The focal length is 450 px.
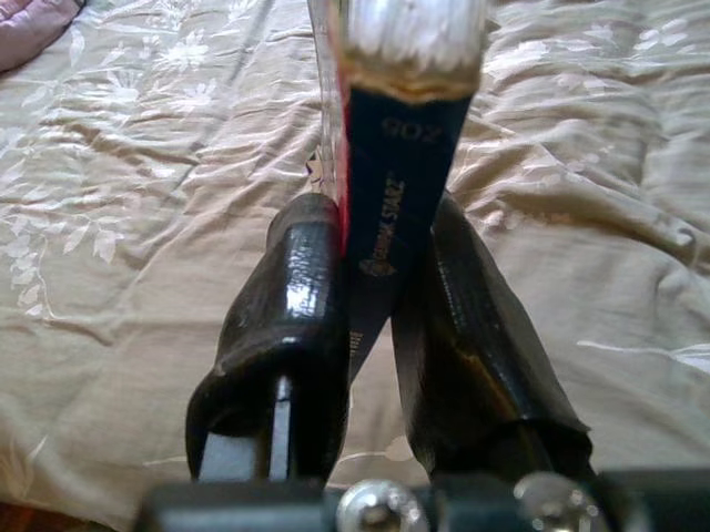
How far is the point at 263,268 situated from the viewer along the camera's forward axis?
0.068 m

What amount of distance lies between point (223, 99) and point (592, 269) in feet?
1.420

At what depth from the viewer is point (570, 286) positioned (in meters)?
0.312

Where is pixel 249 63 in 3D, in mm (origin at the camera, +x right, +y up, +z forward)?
(-126, 248, 548)

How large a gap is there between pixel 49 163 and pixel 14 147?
76mm

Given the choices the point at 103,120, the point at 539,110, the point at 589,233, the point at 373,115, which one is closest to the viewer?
the point at 373,115

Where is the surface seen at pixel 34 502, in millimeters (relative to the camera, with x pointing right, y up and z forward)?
(-250, -191, 353)

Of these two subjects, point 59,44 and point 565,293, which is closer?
point 565,293

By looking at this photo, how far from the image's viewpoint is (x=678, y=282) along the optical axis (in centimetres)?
29.7

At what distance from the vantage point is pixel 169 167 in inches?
18.81

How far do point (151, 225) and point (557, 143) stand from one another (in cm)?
38.7

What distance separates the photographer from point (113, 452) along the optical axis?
0.332 meters

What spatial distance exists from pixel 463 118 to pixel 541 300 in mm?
283

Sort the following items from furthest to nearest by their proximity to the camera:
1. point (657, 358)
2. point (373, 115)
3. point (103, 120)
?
1. point (103, 120)
2. point (657, 358)
3. point (373, 115)

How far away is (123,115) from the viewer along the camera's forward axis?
547 mm

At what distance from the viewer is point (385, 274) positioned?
69 millimetres

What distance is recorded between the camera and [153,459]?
0.322 meters

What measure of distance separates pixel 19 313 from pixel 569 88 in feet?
1.840

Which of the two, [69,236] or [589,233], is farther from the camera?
[69,236]

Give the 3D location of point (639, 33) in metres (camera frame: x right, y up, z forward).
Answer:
(0.288, 0.227, 0.432)

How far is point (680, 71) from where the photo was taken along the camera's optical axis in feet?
1.301

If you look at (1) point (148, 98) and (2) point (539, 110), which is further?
(1) point (148, 98)

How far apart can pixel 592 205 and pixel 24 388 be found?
0.487 m
